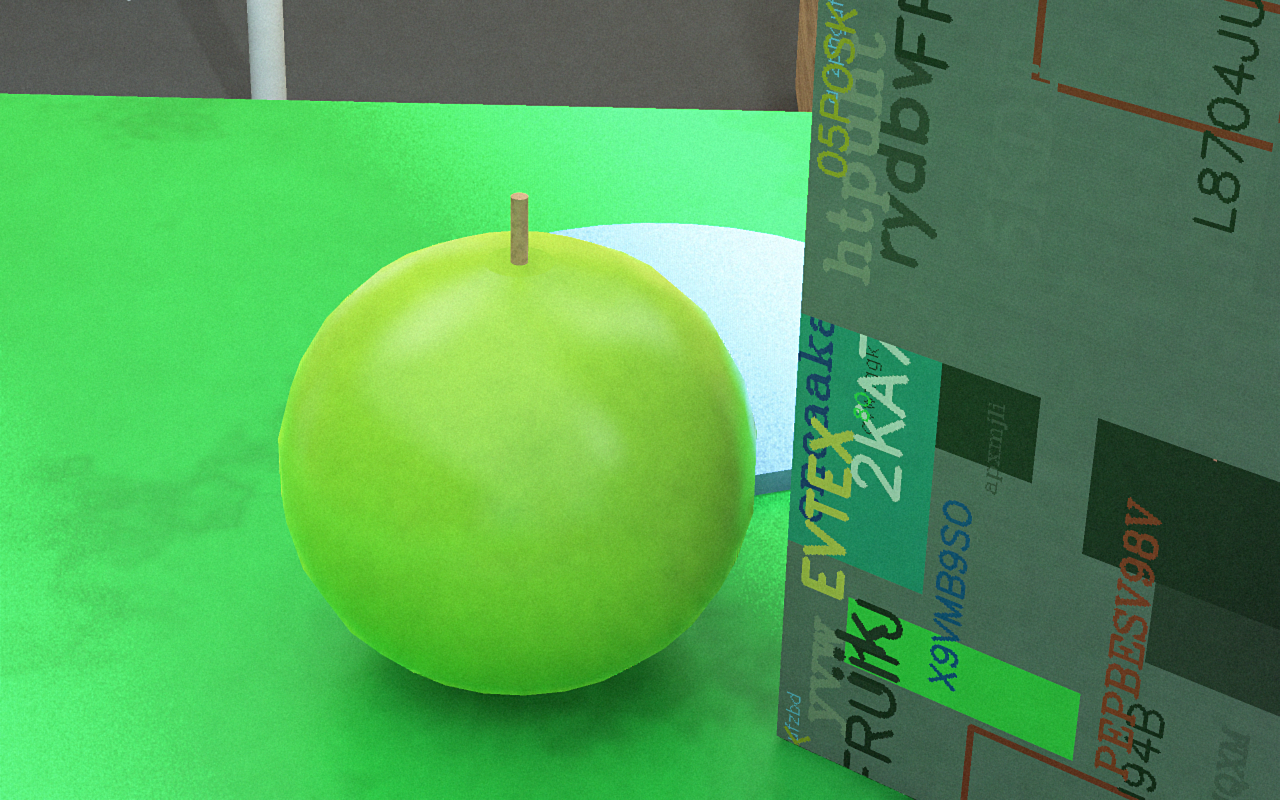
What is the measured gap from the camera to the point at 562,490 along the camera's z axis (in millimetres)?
362

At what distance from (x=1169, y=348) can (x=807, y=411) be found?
5.8 cm

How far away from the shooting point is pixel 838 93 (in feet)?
1.116

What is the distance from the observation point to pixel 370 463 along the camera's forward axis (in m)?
0.366

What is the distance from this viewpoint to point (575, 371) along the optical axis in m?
0.365

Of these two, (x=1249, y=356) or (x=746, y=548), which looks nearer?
(x=1249, y=356)

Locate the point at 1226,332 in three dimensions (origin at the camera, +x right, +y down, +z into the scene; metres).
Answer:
(0.070, -0.008, 0.317)

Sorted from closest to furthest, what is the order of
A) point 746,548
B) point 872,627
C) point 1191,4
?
point 1191,4 → point 872,627 → point 746,548

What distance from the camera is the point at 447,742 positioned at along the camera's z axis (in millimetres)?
388

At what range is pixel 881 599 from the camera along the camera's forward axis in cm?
36.7

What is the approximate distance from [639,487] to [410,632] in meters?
0.039

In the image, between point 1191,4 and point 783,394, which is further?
point 783,394

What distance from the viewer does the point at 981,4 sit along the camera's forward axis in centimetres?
32.2

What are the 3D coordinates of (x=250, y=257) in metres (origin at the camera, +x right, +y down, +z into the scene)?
(-0.077, -0.028, 0.530)

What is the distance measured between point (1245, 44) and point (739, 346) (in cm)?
19.9

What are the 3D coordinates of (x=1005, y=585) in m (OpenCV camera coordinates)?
(0.048, 0.024, 0.353)

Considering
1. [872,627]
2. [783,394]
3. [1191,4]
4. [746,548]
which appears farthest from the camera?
[783,394]

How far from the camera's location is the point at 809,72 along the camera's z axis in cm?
211.1

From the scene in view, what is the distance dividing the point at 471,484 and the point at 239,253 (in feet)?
0.606

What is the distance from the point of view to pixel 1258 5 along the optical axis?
0.981 ft

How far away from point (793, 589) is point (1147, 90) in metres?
0.098

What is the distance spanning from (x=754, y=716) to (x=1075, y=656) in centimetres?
6.2

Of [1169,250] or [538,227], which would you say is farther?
[538,227]
